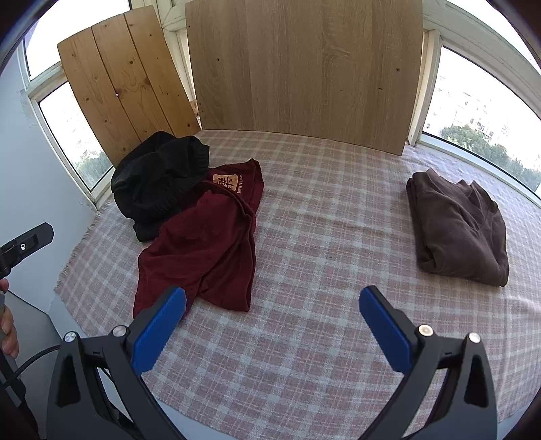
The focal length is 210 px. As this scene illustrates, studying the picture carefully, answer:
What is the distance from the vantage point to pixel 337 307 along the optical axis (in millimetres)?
228

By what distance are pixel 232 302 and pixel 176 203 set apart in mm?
169

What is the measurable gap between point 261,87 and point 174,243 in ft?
1.24

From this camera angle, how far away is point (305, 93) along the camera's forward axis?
377mm

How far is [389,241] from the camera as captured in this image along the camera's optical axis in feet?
0.89

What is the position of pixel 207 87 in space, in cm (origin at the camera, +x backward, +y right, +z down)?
(-42.7, -16.6, -35.2)

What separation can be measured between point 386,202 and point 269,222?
206 mm

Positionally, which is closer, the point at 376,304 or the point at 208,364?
the point at 376,304

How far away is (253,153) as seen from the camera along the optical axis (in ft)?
1.37

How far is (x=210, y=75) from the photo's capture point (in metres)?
0.40

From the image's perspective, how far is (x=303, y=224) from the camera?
304 millimetres

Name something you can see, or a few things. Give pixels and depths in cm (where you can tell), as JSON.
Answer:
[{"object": "checked blanket", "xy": [304, 237], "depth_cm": 29.1}, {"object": "folded brown garment", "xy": [460, 227]}]

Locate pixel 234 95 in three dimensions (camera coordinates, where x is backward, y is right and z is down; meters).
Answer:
(-0.426, -0.093, -0.315)

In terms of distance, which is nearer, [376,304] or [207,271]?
[376,304]

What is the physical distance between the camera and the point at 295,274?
260 millimetres

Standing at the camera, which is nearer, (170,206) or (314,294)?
(314,294)

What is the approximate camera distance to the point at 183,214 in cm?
27.1

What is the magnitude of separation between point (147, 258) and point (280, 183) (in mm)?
251
